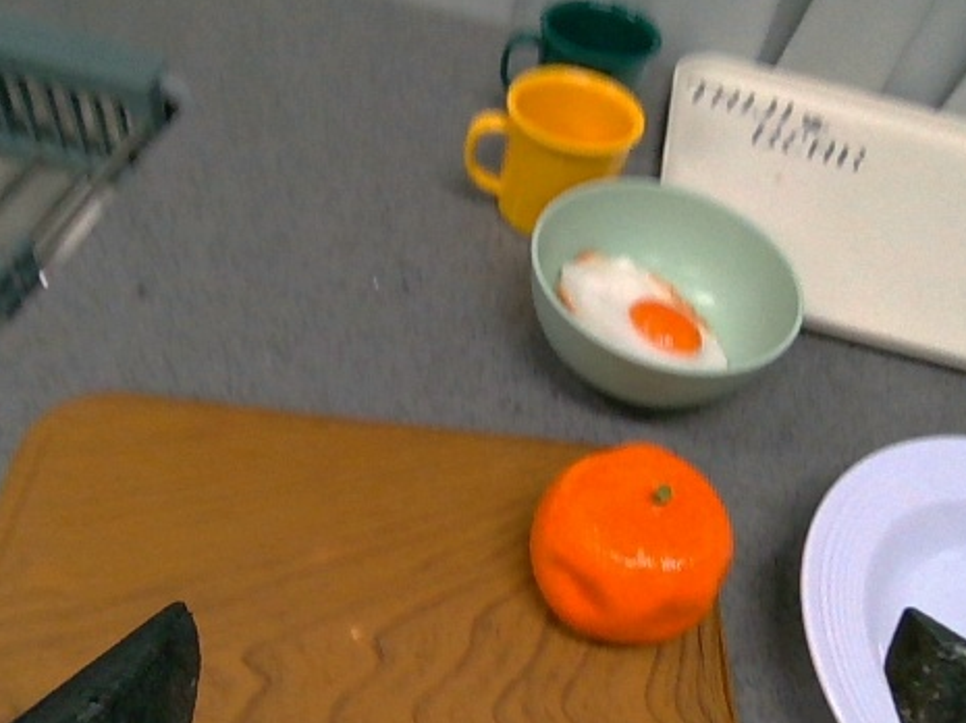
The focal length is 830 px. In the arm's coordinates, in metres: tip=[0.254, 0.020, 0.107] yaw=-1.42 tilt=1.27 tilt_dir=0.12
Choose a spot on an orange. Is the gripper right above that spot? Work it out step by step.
Orange: pixel (630, 539)
Going straight down, the gripper lands: below the picture
Gap right in the picture ≈ 0.065 m
Gap up in the picture ≈ 0.131 m
Picture right, in the arm's axes = (cos(yaw), sin(yaw)) = (cos(-1.42), sin(-1.42)) = (0.150, -0.989)
Picture up, in the arm's axes = (-sin(yaw), cos(yaw)) = (0.989, 0.150)
Move = gap right · picture right + gap up · picture up = 0.065 · (0.150, -0.989) + 0.131 · (0.989, 0.150) = (0.139, -0.045) m
New position = tip + move = (0.254, 0.020) + (0.139, -0.045) = (0.393, -0.025) m
Distance to move = √(0.139² + (-0.045)²) = 0.146 m
Lined up (within 0.02 m)? 0.146 ≥ 0.02, so no
